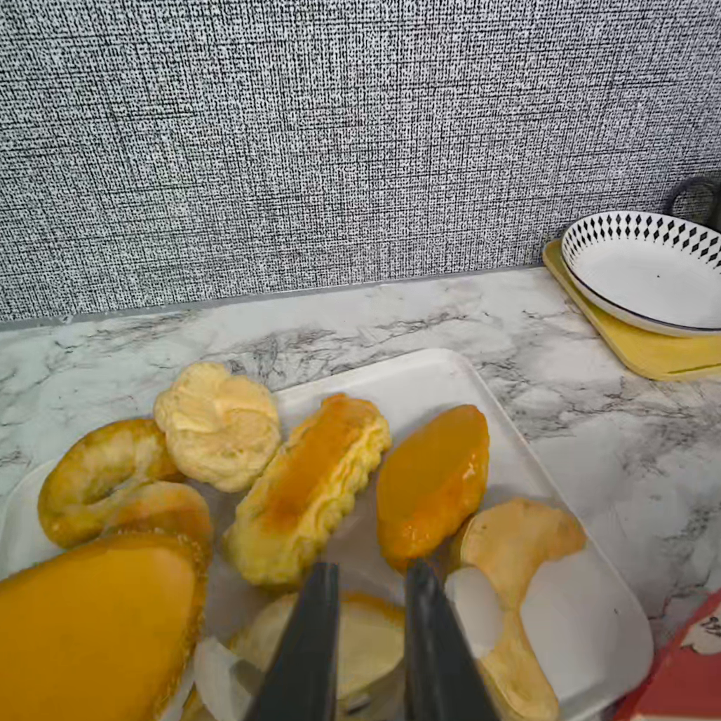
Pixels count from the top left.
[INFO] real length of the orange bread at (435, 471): 3.8 inches.
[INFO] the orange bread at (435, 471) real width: 2.5 inches.
